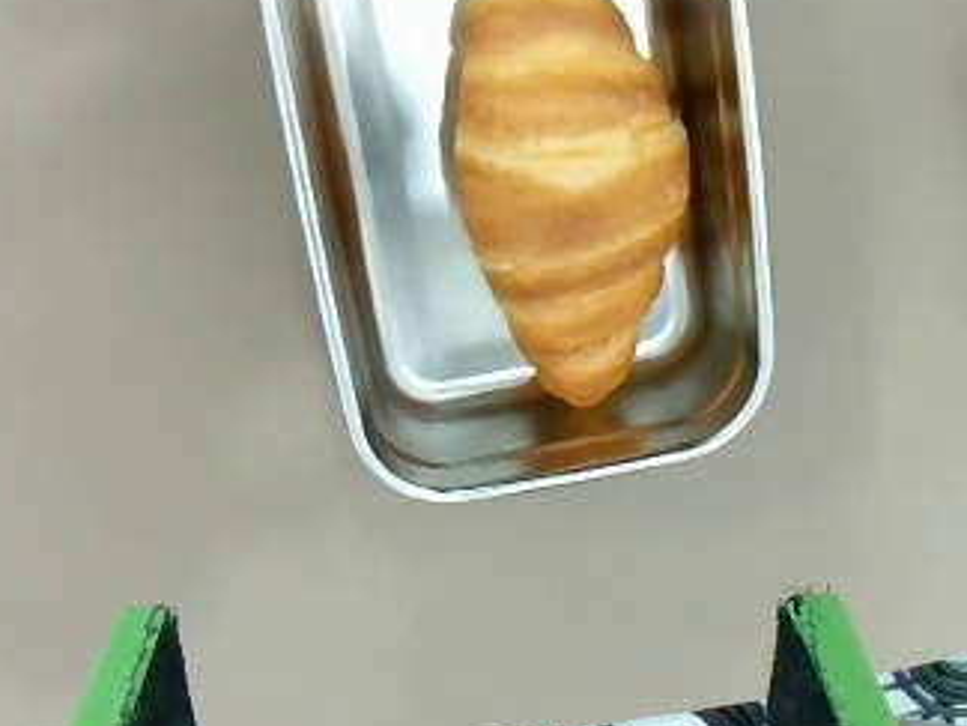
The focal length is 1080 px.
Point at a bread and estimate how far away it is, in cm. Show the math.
Pixel: (568, 135)
Endpoints: (455, 168), (687, 168)
Size in pixels = 687 − 455 = 232 px
Real size ≈ 6.7 cm
Distance from the camera = focal length × real size ÷ size in pixels = 1080 × 6.7 ÷ 232 = 31.2 cm
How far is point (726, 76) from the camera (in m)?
0.291
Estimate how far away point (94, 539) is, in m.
0.376
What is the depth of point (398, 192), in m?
0.342
